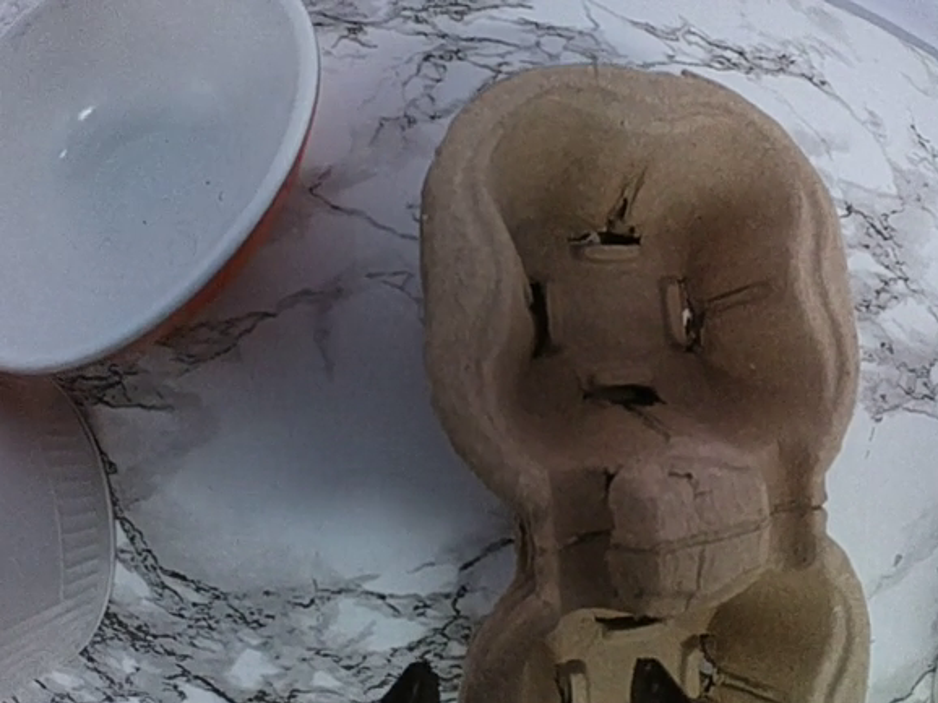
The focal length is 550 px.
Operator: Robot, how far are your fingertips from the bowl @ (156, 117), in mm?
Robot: It's 181 mm.
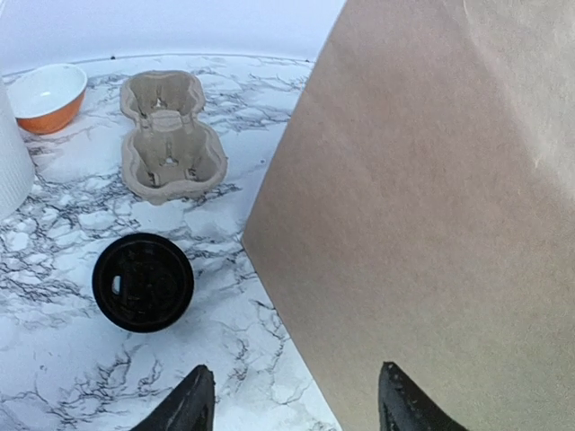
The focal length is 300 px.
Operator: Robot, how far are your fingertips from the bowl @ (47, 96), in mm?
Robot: It's 443 mm.
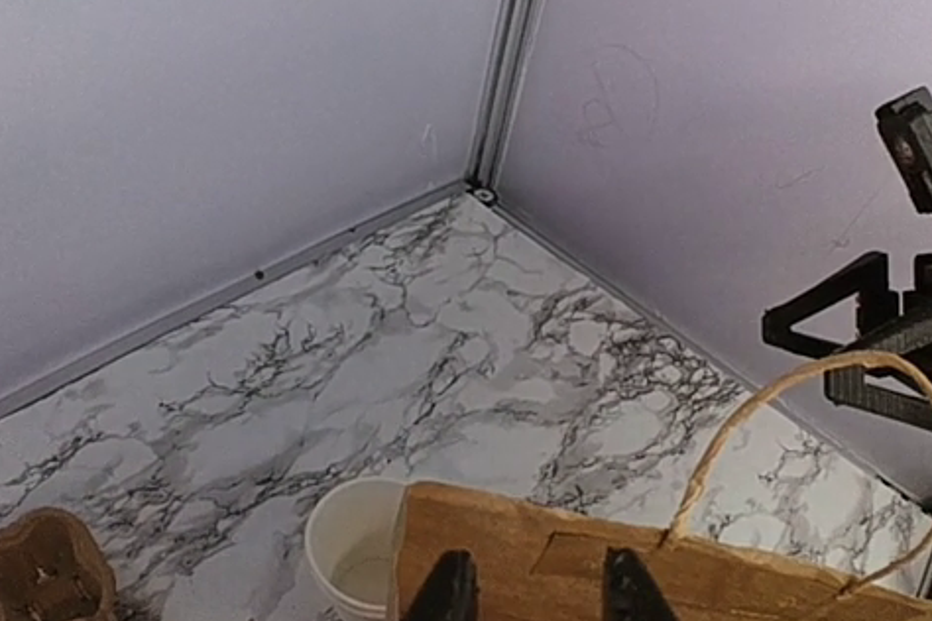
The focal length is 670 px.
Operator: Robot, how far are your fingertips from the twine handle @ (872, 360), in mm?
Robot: It's 173 mm.
